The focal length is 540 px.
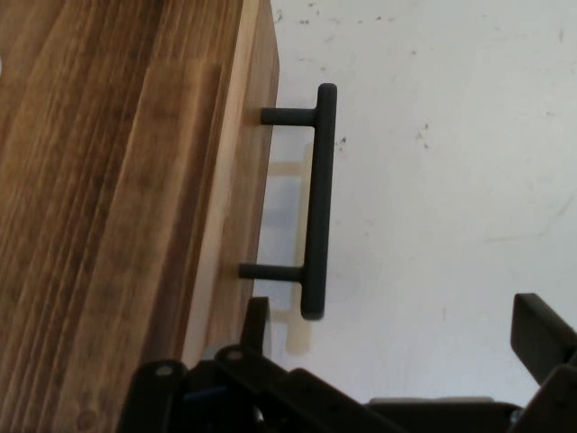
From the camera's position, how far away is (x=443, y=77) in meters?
0.491

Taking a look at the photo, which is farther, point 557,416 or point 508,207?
point 508,207

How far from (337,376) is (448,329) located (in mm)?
84

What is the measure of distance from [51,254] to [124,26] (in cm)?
16.6

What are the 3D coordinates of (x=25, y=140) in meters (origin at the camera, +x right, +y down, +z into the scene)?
(-0.155, -0.045, 0.324)

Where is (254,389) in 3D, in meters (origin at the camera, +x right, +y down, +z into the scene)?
(-0.007, 0.036, 0.115)

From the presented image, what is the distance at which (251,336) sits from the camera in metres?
0.148

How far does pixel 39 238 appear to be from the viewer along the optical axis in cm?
29.0

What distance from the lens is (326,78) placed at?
0.507 m

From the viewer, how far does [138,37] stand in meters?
0.357

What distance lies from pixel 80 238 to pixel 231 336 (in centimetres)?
10.8

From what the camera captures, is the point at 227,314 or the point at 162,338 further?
the point at 227,314

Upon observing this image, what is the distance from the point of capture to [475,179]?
1.431 feet

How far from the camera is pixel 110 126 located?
1.059 feet

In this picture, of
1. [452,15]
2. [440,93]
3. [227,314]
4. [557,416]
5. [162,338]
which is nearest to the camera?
[557,416]

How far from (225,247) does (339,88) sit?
0.245 m

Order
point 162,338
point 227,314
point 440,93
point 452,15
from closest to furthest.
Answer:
1. point 162,338
2. point 227,314
3. point 440,93
4. point 452,15

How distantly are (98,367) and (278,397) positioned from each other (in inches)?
6.82

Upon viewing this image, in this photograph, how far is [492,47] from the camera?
1.641 feet

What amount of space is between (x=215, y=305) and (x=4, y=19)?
10.02 inches

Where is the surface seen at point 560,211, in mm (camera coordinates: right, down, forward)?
(204, -3, 414)

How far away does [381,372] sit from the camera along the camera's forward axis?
1.221ft

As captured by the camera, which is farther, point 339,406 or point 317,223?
point 317,223
